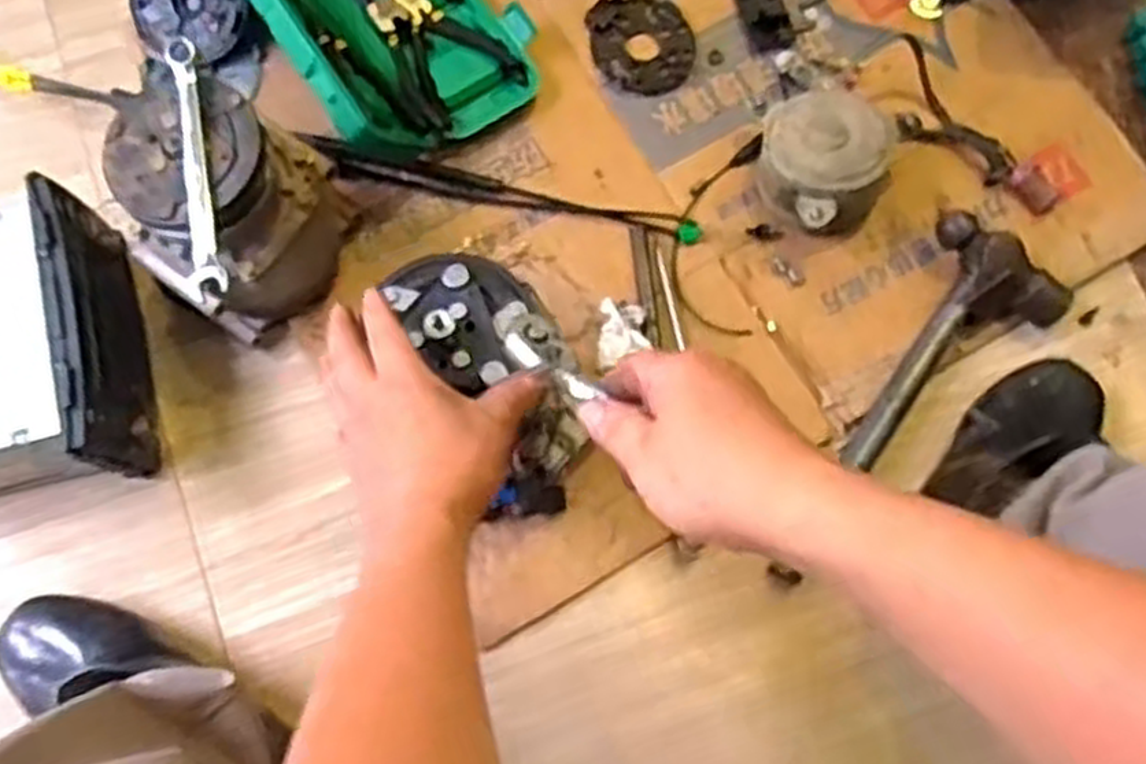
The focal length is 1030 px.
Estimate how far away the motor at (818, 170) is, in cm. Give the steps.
Edge pixels: (826, 87), (826, 235)
Real size ≈ 12.1 cm
Size in the image = 235 − 87 = 148 px
Distance from the camera = focal length × real size ÷ size in the image = 1030 × 12.1 ÷ 148 = 84.2 cm
